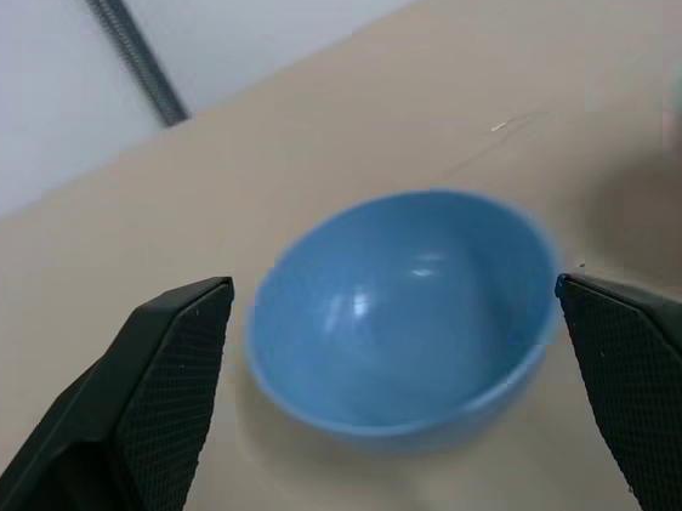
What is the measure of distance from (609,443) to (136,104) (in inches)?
28.86

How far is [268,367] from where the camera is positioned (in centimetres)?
20.3

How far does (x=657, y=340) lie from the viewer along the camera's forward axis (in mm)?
68

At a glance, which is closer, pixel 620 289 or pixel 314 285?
pixel 620 289

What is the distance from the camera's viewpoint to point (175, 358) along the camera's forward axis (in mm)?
71

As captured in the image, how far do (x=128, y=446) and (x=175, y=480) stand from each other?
16 millimetres

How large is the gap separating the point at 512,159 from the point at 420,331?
14.7 centimetres

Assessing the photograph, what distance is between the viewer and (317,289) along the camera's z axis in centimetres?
24.0

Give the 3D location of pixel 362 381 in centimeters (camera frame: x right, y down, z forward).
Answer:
(1.0, 5.8, 21.9)

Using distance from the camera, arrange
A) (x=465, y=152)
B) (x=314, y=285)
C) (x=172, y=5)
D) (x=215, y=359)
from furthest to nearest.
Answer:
(x=172, y=5), (x=465, y=152), (x=314, y=285), (x=215, y=359)

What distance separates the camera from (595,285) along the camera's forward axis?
8.7cm

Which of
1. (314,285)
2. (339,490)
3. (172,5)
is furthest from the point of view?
(172,5)

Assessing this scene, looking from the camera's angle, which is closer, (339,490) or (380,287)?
(339,490)

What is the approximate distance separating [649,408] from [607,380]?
0.039ft

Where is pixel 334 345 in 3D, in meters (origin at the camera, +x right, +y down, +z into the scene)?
(-0.003, 0.043, 0.231)

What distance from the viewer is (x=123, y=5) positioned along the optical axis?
1.992 ft

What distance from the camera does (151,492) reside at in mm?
65

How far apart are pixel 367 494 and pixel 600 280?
0.429ft

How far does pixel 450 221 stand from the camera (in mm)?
240

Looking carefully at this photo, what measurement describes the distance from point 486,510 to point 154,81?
68.5 cm

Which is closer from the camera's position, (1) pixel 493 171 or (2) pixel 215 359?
(2) pixel 215 359

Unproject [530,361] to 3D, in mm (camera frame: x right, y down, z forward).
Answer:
(60, 34, 151)

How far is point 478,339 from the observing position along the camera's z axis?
21.5 cm
